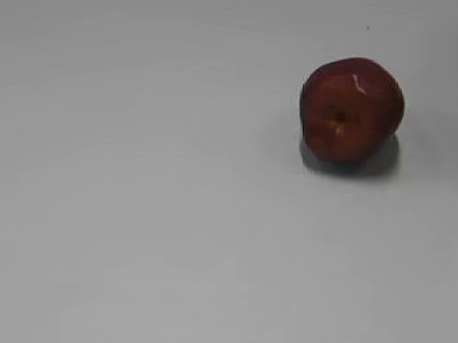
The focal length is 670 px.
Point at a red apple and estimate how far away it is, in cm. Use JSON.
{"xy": [352, 110], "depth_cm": 45.8}
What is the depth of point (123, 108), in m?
0.545
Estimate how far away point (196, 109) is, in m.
0.542
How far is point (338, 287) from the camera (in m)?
0.425
